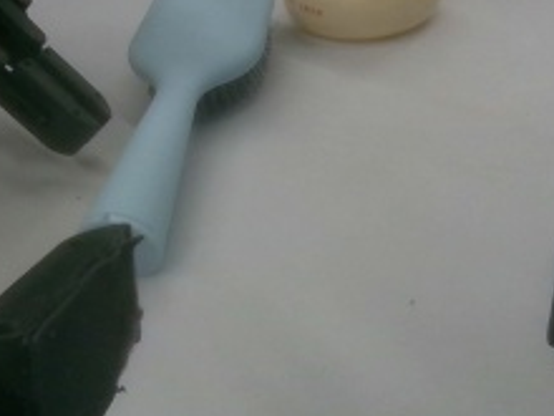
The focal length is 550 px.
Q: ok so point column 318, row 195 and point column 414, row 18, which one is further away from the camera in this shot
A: Point column 414, row 18
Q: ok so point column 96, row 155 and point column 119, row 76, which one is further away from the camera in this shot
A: Point column 119, row 76
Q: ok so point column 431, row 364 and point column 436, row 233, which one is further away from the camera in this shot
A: Point column 436, row 233
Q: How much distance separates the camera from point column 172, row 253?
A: 21 cm
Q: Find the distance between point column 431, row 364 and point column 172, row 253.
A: 11 cm
